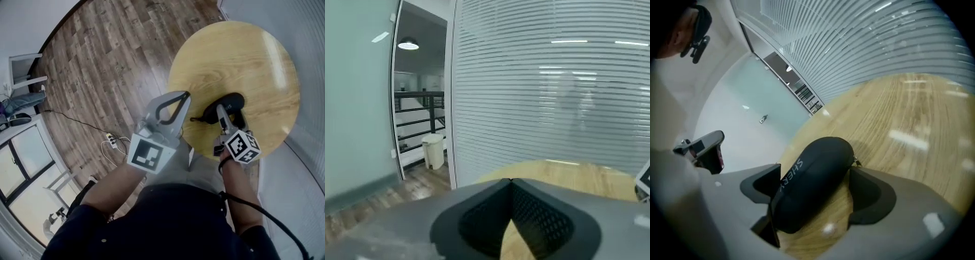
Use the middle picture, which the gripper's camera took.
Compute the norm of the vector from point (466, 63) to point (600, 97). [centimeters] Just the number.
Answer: 66.6
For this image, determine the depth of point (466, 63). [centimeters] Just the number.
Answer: 69.2
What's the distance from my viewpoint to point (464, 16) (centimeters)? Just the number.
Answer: 60.9
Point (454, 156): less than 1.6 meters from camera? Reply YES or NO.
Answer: YES
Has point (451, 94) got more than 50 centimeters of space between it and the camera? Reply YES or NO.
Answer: YES
